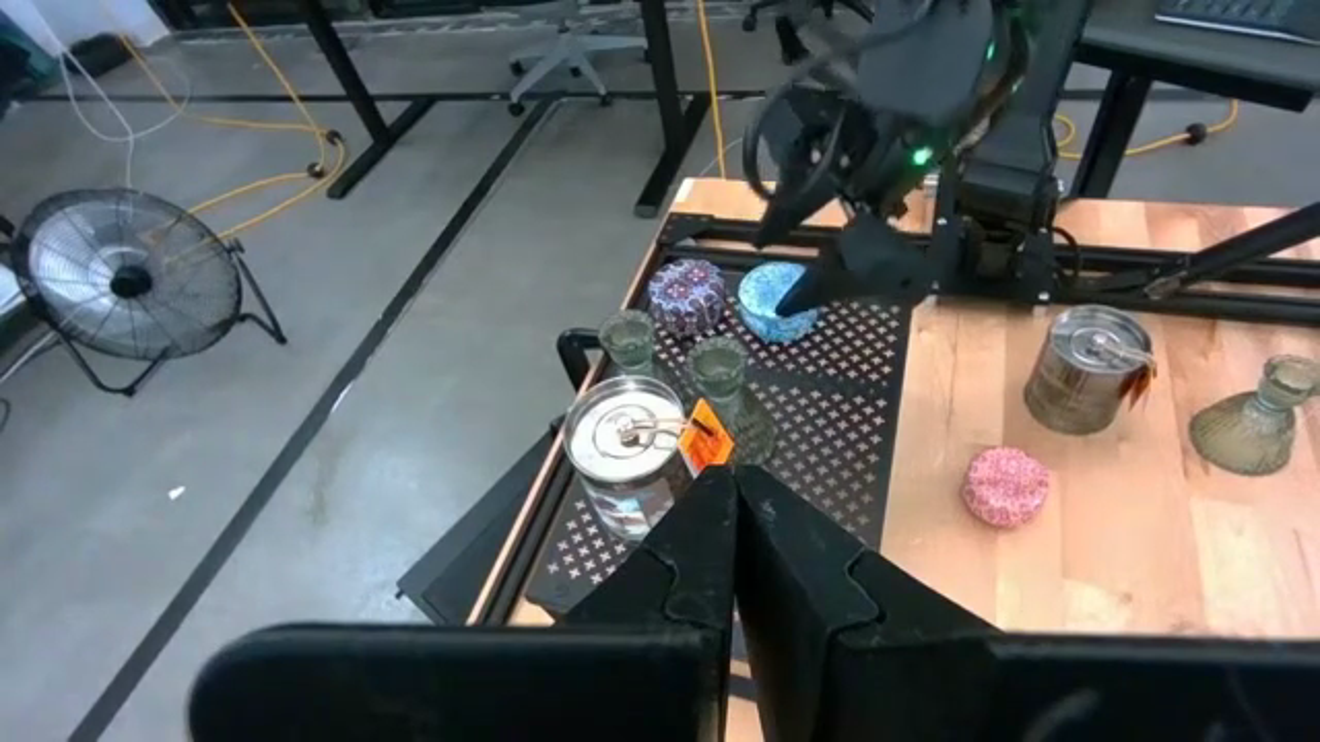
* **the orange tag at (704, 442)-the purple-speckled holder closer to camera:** orange tag
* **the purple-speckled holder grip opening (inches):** 2.4
